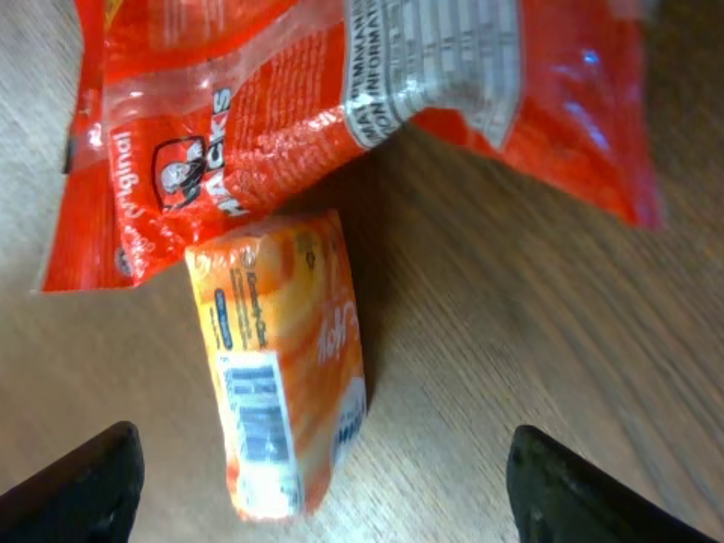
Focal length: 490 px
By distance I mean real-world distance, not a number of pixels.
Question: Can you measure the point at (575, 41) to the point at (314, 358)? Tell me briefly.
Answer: 8.7 cm or so.

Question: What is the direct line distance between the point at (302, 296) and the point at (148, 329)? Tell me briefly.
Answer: 9.8 cm

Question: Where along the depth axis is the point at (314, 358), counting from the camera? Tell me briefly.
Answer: Roughly 12.4 cm.

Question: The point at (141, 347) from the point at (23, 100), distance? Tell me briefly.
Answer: About 10.6 cm.

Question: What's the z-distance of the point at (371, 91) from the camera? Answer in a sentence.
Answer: It's about 8.8 cm away.

